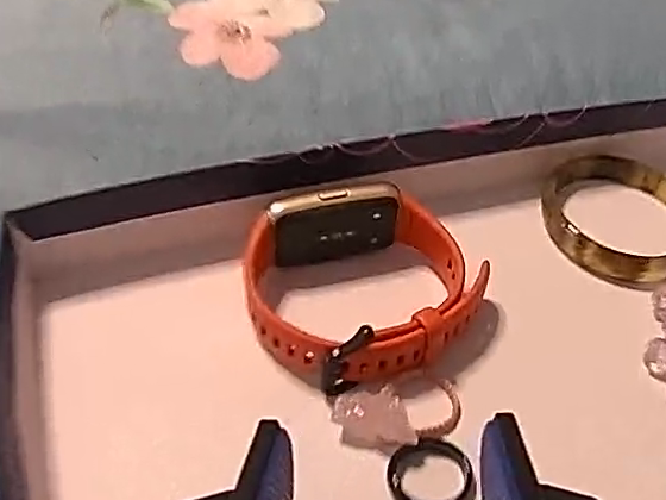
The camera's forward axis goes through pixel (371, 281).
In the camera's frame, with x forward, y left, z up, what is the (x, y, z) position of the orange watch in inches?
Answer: (8.9, 0.6, 0.3)
